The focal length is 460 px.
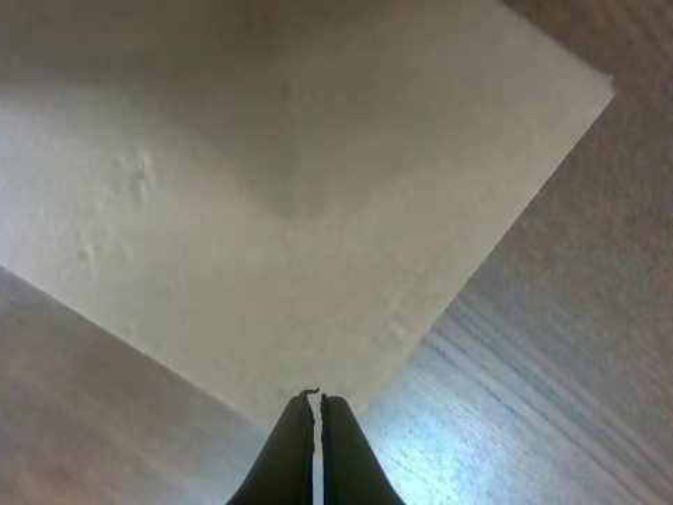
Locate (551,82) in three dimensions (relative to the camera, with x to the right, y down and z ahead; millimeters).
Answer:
(53, -42, 112)

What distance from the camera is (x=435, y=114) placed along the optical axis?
0.116m

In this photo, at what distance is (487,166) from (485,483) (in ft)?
0.728

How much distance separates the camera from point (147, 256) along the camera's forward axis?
13.1cm

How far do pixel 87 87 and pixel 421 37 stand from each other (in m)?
0.090

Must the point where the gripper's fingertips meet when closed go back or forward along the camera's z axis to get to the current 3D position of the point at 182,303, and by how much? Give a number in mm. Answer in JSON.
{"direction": "forward", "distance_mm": 39}

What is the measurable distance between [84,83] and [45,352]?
0.202 m

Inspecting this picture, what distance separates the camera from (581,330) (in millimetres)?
239

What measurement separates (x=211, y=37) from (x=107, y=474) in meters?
0.280

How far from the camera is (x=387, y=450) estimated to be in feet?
0.870

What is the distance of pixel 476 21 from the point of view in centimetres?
11.1

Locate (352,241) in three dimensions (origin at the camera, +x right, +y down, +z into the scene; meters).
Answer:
(0.004, -0.003, 0.126)

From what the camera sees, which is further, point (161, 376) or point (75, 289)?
point (161, 376)

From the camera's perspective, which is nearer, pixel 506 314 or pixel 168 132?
pixel 168 132

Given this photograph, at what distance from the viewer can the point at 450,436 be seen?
10.24 inches

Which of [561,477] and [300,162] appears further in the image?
[561,477]

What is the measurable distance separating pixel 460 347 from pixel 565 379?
0.059 m

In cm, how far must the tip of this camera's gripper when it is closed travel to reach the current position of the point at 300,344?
4.1

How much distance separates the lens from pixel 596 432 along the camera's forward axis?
254mm

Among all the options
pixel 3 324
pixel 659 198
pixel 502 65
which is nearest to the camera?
pixel 502 65

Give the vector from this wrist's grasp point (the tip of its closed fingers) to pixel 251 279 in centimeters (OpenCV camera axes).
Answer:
(-2.1, -2.7, 3.6)

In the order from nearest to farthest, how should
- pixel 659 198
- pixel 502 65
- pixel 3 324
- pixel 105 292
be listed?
pixel 502 65 → pixel 105 292 → pixel 659 198 → pixel 3 324

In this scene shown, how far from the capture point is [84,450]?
27.8cm

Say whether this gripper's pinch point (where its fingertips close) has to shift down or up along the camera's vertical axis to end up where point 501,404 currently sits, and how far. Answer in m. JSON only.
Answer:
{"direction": "down", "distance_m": 0.049}

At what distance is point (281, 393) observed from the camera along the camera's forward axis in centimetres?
13.9

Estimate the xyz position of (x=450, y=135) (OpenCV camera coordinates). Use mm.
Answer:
(29, -30, 117)

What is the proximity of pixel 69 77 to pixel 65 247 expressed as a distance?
48 millimetres
